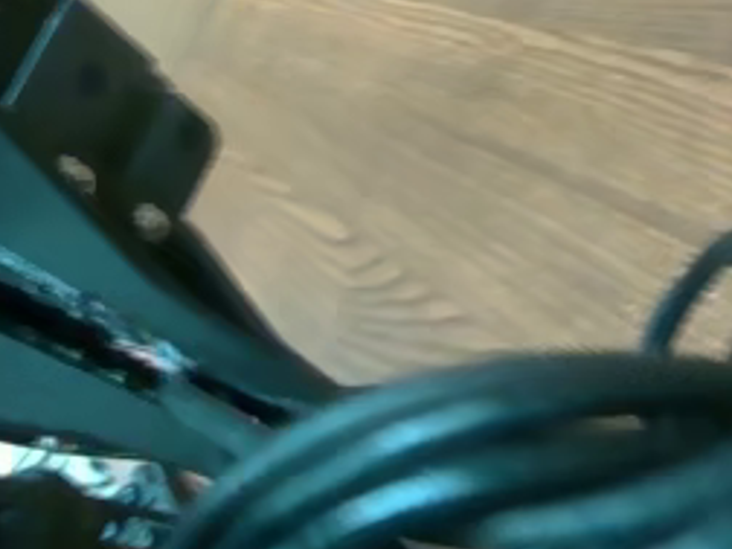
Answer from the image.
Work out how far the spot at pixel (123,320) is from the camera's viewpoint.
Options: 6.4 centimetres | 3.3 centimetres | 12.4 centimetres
12.4 centimetres
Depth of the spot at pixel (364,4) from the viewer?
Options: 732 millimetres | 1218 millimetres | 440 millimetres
732 millimetres
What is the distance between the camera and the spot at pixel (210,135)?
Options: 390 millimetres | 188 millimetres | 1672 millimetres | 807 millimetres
188 millimetres
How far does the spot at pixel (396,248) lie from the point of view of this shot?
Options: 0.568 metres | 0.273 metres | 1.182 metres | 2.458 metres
0.568 metres
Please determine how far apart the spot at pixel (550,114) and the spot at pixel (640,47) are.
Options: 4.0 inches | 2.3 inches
2.3 inches
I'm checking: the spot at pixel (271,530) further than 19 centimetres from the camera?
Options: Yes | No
No
